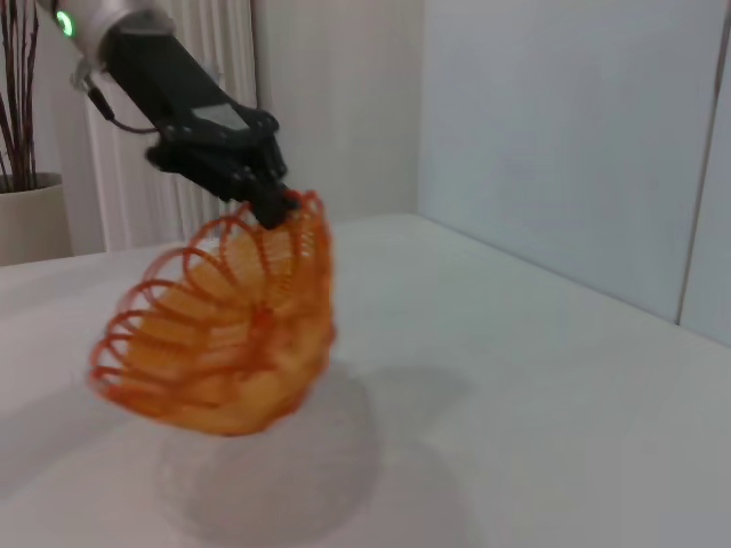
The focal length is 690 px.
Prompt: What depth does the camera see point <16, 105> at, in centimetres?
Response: 189.4 cm

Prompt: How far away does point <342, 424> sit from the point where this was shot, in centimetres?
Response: 43.7 cm

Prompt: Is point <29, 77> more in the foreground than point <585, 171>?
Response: Nope

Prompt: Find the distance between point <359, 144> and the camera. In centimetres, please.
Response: 116.6 cm

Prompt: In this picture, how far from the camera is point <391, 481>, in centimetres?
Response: 38.3 cm

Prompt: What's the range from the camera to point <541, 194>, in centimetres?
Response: 69.7 cm

